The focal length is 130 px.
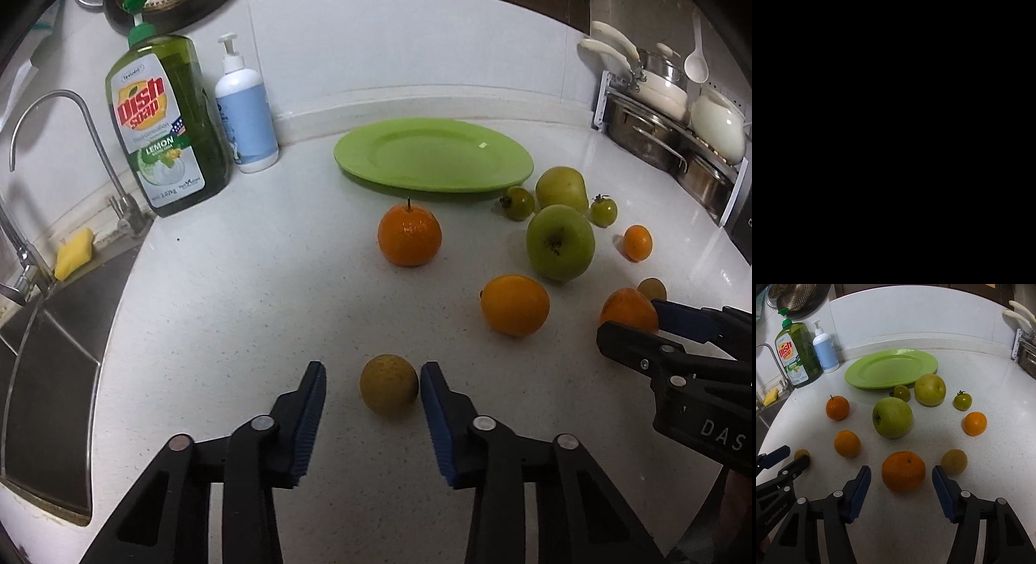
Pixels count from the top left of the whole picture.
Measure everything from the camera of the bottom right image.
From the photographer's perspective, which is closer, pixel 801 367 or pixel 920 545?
pixel 920 545

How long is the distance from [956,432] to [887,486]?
116mm

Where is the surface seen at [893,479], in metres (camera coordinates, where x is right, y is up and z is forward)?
(-0.002, -0.048, 0.108)

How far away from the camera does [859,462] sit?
0.513ft

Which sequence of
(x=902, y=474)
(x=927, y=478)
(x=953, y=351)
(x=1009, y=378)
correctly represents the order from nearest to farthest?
(x=902, y=474) → (x=927, y=478) → (x=1009, y=378) → (x=953, y=351)

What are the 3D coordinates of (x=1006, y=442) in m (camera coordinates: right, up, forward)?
(0.163, -0.024, 0.144)

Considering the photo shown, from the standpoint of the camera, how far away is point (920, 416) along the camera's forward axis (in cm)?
19.5

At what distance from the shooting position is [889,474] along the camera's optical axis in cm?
11.1

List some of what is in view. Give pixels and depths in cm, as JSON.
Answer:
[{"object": "green apple", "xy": [892, 420], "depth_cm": 14.5}, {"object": "green plate", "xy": [891, 369], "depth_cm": 30.1}]

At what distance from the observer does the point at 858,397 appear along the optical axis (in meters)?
0.25

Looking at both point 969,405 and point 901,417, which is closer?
point 901,417

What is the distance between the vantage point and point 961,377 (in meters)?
0.26

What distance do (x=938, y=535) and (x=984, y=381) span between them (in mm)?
313

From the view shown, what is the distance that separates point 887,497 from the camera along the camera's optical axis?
125mm

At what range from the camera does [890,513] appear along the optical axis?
0.11 meters

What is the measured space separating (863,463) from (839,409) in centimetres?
9.4

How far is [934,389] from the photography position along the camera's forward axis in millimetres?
177

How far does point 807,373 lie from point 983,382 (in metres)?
0.49
